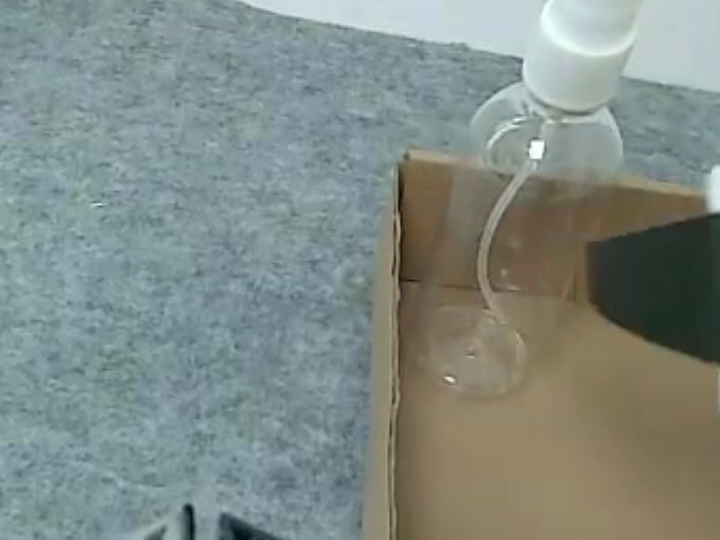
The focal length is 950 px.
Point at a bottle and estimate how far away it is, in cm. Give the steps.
Location: (547, 128)
Opposite edges: (473, 120), (608, 177)
Span in the image = sqrt((608 - 473)^2 + (177 - 120)^2) = 147 px
Physical span ≈ 3.8 cm
Distance from the camera = focal length * physical span / span in the image = 950 * 3.8 / 147 = 24.6 cm
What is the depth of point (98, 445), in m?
0.287
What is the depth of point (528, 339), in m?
0.326
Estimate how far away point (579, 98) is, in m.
0.229
